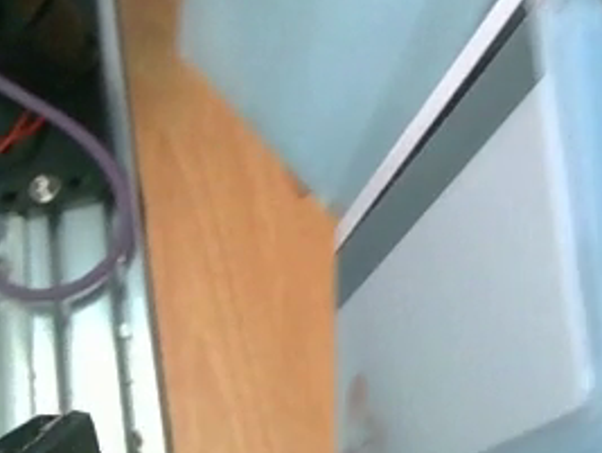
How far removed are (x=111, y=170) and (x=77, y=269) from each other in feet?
0.185

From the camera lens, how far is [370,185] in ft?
0.518

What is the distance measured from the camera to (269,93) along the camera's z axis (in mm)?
174

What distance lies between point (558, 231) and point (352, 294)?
0.068 m

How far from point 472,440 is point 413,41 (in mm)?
61

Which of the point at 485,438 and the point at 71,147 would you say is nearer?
the point at 485,438

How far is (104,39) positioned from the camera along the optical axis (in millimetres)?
569

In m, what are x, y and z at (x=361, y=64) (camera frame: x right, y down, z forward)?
(0.010, -0.027, 0.148)

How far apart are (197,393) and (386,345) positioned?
1.112 ft

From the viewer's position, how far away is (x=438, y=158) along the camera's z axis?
130 mm

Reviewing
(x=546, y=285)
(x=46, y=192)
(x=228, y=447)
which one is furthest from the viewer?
(x=46, y=192)

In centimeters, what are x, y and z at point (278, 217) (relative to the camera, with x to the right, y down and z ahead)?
(-1.1, -0.6, 50.4)

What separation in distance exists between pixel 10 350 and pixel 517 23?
1.391 ft

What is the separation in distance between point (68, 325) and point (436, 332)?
39.4 cm

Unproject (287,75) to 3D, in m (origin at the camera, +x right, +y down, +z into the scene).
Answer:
(-0.002, -0.028, 0.167)

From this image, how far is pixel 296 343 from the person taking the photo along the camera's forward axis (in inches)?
18.53

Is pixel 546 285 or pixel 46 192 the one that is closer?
pixel 546 285

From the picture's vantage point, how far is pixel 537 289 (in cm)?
9.7

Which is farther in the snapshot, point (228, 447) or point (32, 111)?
point (32, 111)

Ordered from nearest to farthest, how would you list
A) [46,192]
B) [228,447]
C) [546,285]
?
[546,285]
[228,447]
[46,192]

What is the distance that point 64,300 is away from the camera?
49.7cm

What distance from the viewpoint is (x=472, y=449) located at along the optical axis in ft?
0.351

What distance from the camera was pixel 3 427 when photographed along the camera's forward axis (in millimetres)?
471
